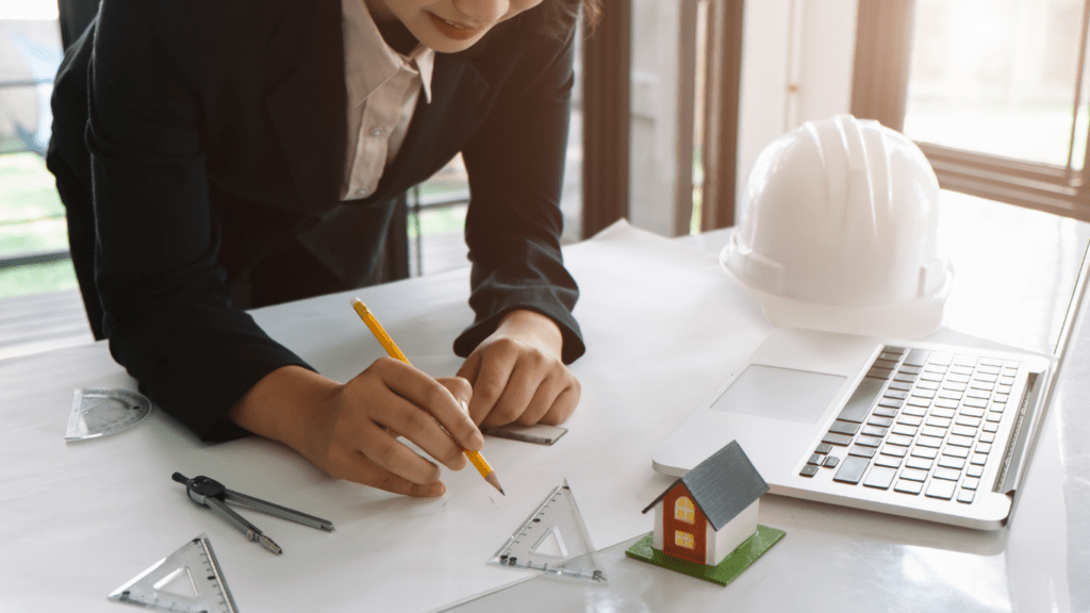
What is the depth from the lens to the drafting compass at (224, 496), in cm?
62.6
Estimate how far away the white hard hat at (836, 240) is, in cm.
99.1
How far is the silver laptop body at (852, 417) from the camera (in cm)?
70.5
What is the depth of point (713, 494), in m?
0.552
